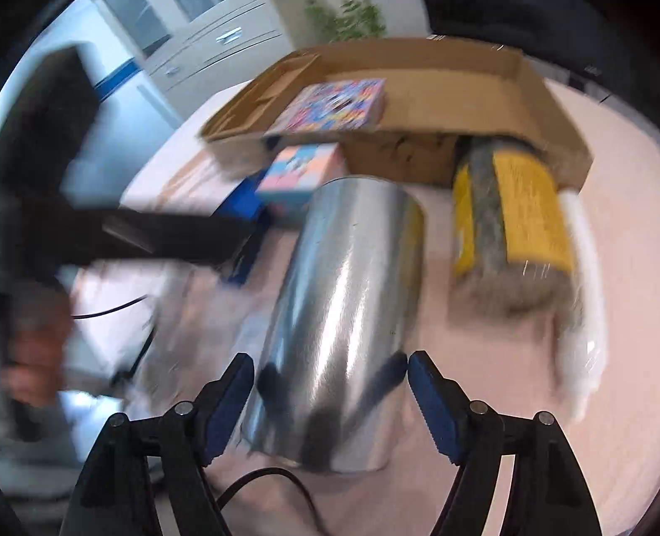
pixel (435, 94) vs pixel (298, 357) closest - pixel (298, 357)
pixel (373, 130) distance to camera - 6.3 inches
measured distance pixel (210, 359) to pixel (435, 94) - 15.8 inches
